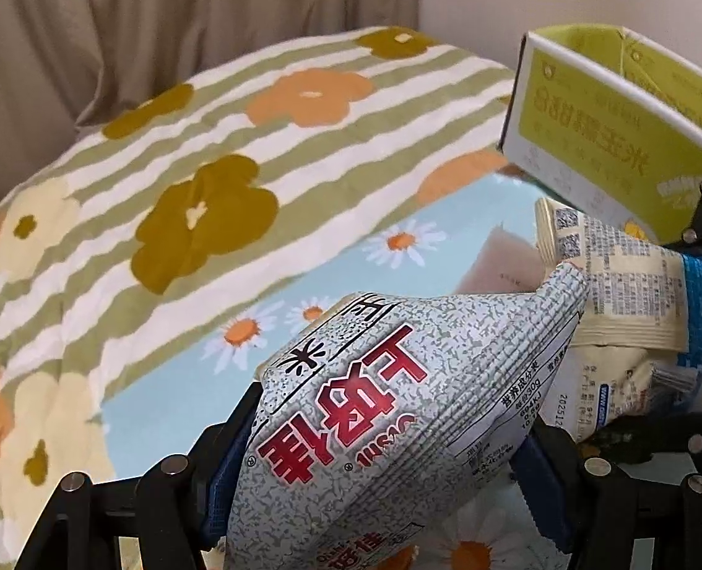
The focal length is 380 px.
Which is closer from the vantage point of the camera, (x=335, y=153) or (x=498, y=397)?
(x=498, y=397)

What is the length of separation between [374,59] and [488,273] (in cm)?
95.4

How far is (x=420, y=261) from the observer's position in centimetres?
28.0

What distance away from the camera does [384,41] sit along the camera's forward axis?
1.022 metres

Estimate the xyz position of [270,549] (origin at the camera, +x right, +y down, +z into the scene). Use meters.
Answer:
(-0.021, 0.064, 0.075)

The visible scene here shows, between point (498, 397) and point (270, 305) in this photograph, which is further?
point (270, 305)

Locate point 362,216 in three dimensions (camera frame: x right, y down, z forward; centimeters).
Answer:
(1.7, -10.5, 58.0)

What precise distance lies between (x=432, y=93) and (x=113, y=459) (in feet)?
2.936

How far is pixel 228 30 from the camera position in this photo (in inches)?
34.84

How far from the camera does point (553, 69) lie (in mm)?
225

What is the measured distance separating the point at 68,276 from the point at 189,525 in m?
0.702

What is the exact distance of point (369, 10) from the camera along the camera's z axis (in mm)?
1042

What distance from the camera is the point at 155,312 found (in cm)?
48.9

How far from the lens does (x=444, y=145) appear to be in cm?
66.7

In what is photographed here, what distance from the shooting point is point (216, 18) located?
2.735ft

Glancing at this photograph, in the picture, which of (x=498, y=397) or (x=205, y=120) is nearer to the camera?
(x=498, y=397)

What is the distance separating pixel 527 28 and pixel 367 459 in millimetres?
1135

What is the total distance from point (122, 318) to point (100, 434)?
0.565 ft

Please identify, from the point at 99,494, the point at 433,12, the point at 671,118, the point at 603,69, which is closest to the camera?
the point at 99,494

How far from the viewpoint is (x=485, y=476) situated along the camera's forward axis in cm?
9.0

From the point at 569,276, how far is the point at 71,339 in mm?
649

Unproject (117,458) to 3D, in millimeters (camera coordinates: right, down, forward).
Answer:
(-162, 115, 204)

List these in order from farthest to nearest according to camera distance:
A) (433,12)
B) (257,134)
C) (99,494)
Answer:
(433,12) > (257,134) > (99,494)
